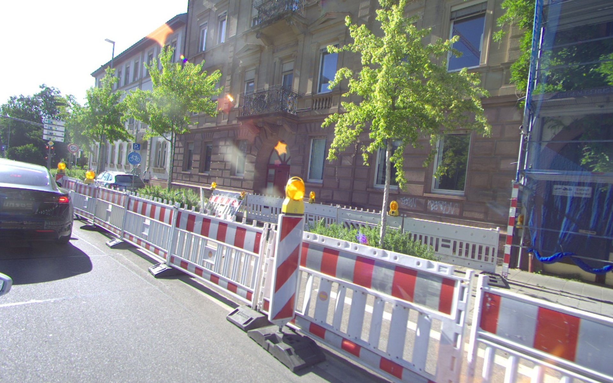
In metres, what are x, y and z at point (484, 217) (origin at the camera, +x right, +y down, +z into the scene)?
(4.89, 0.45, 8.71)

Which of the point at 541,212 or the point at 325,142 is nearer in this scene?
the point at 541,212

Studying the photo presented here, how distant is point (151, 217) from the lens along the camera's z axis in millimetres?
5787

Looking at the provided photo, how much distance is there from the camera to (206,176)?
63.1 feet

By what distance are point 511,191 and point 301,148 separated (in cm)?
793

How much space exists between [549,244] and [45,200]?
10.8 m

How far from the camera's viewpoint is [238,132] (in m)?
16.9

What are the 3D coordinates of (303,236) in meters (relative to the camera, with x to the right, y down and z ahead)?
(-0.05, 0.36, 3.30)

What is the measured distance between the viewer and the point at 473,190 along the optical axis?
8912 mm

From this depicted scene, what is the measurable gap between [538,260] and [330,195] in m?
6.82

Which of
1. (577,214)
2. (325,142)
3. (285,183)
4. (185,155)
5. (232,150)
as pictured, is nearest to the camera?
(577,214)

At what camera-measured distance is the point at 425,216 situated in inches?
387

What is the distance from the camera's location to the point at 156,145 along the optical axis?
25.0m

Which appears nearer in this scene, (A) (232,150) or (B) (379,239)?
(B) (379,239)

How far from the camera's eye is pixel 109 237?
7.40 metres

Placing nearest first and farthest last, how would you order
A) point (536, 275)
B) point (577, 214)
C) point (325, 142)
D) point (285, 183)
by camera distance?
point (577, 214)
point (536, 275)
point (325, 142)
point (285, 183)

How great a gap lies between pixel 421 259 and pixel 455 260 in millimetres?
1535

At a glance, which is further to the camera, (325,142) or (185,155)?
(185,155)

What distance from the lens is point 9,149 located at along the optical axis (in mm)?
62401

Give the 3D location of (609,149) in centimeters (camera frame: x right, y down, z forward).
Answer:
(660, -106, 691)

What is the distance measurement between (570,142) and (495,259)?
3337mm

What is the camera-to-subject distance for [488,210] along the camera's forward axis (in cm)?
867

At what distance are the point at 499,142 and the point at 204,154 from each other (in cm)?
1624
